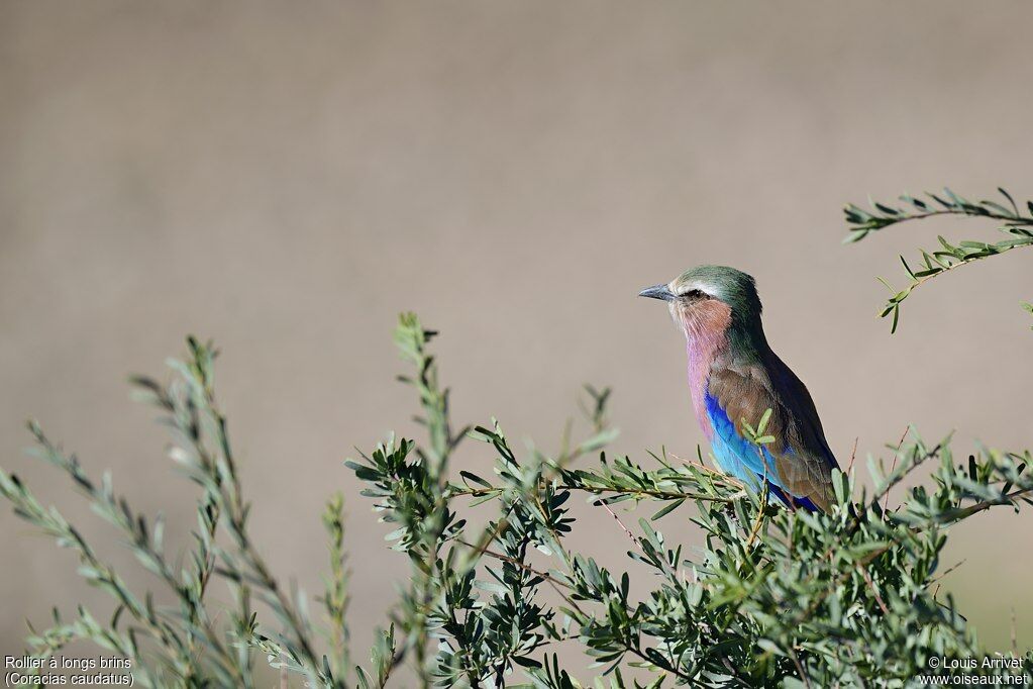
I'd like to know the width of the lilac-breasted roller at (747,387).
0.077 m.
If I'm looking through this camera, how far away is the lilac-breasted roller at (747,387)?
1.159 m.
